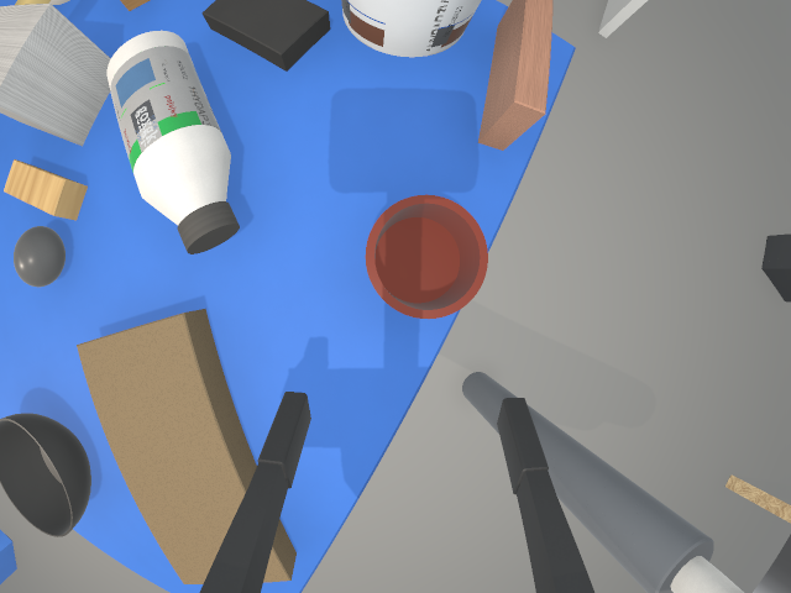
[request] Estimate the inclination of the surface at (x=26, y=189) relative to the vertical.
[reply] Roughly 90°
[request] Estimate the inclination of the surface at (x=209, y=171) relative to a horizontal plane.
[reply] Roughly 57°
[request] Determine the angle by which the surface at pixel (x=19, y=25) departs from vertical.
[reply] Roughly 90°
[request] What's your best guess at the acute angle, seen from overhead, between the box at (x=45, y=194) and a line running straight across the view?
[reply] Roughly 21°
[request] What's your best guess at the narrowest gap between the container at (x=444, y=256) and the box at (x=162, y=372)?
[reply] Roughly 10 cm
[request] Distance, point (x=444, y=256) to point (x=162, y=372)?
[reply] Roughly 17 cm
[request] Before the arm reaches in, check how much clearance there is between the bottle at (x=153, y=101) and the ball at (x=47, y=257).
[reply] Roughly 8 cm
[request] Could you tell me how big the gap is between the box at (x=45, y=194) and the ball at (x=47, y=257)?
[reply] Roughly 1 cm
